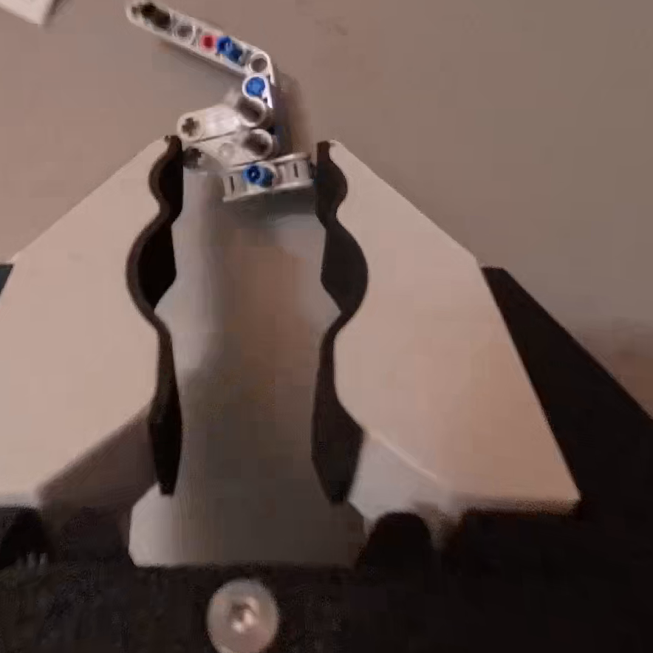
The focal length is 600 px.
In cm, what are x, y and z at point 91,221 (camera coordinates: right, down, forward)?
(-4.2, -1.9, 9.8)

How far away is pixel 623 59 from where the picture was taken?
16.2cm

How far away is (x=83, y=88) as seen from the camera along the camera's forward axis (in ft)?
0.541

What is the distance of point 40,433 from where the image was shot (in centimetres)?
6.9

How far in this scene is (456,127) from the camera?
16.0 cm

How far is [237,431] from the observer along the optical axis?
15.2cm

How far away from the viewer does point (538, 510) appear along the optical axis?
0.071 metres

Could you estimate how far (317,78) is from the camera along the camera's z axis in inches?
6.43

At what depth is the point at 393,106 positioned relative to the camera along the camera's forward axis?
0.530ft

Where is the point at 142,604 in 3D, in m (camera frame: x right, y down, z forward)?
(-0.016, 0.023, 0.055)

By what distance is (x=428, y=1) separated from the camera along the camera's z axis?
0.166 metres
